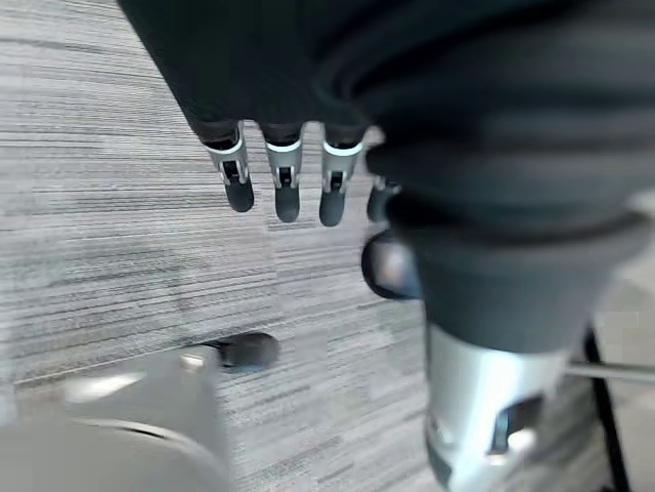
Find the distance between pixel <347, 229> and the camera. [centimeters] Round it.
Roughly 73 cm.
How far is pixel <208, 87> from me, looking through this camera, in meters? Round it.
Roughly 0.08 m.
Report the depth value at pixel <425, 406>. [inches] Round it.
Roughly 31 in.
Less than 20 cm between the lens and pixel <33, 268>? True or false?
False.
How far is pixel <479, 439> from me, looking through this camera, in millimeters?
Roughly 69 mm.
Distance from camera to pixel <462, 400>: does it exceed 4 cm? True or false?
True.
